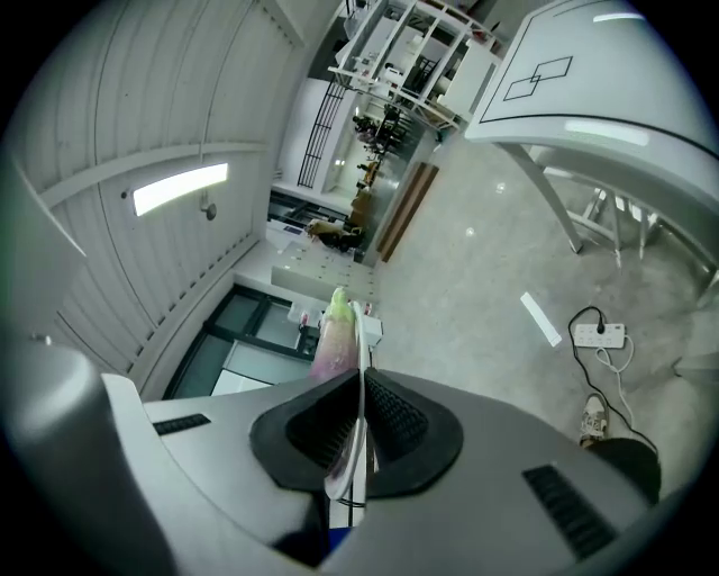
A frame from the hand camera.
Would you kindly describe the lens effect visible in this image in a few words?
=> Strong fisheye distortion with dark corners
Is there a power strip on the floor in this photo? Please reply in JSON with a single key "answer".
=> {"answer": "yes"}
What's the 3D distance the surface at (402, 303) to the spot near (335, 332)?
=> 189.5 cm.
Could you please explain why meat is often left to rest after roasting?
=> Resting lets the juices settle back through the meat, so less is lost when it is sliced.
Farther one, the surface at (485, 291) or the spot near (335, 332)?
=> The surface at (485, 291).
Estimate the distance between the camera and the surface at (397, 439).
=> 6.8 cm.
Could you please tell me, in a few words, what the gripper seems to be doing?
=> Holding a thin, pale object
